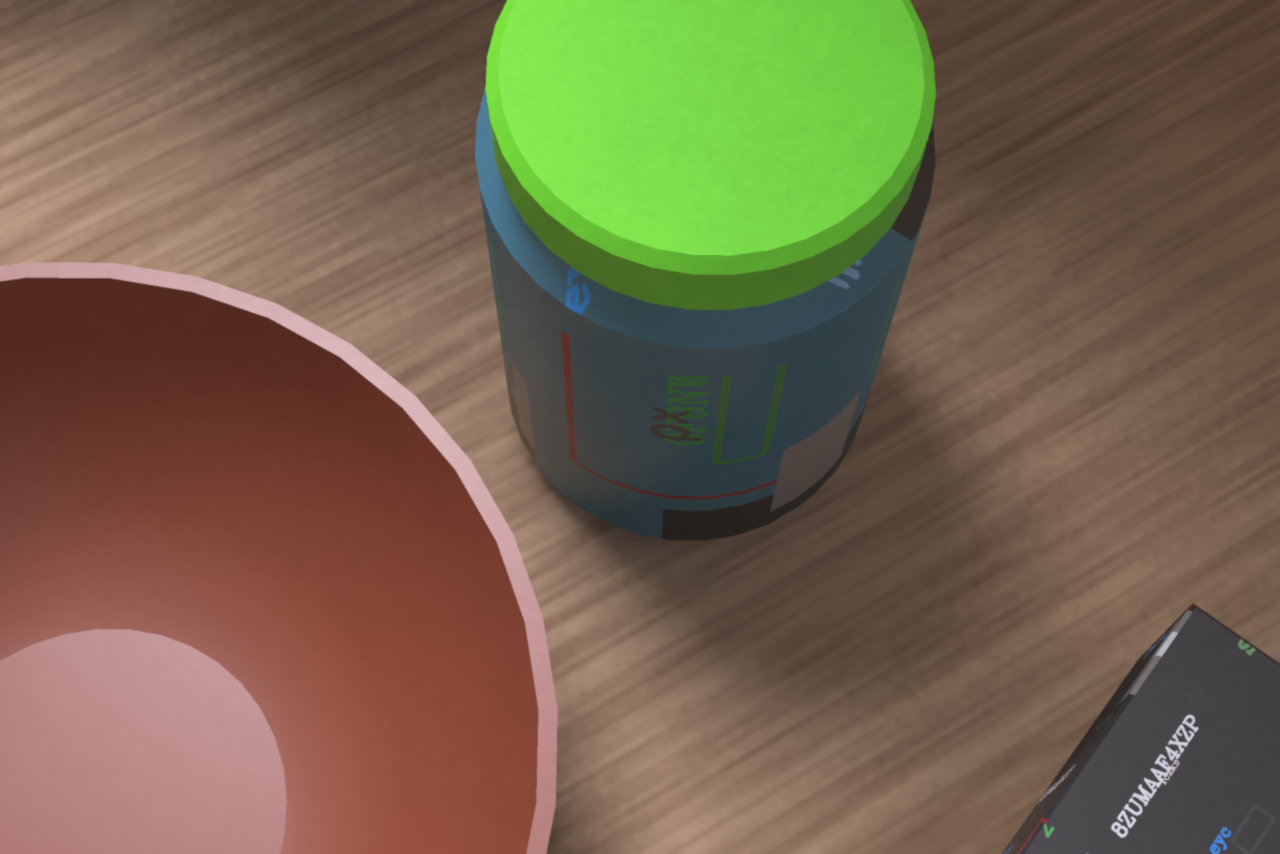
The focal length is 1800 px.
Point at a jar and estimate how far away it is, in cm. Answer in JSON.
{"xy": [699, 242], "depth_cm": 25.3}
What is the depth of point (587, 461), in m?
0.325
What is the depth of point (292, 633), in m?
0.338
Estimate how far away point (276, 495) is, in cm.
33.4
